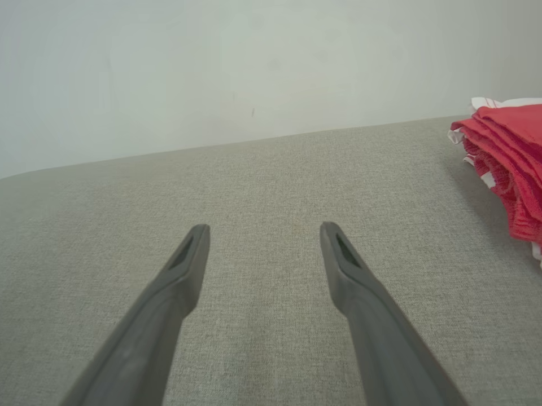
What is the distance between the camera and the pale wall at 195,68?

Approx. 56.1 cm

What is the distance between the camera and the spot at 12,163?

Approx. 71.5 cm

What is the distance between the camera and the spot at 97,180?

Approx. 39.8 cm

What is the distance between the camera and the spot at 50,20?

Approx. 53.8 cm

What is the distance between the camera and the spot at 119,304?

Approx. 20.6 cm

